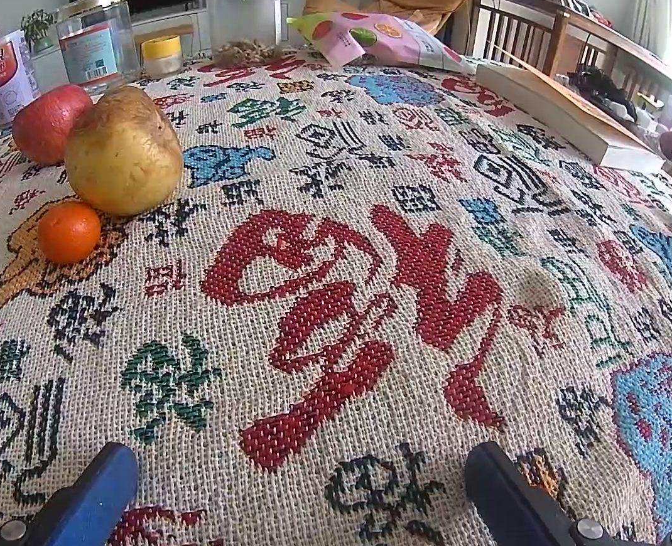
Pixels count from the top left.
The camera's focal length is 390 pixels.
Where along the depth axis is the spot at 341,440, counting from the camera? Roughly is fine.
About 11 centimeters.
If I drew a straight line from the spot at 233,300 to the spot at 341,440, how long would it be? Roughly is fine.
7 centimeters
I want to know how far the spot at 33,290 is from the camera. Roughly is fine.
The depth is 14 centimeters.
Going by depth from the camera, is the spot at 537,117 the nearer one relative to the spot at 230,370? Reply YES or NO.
NO
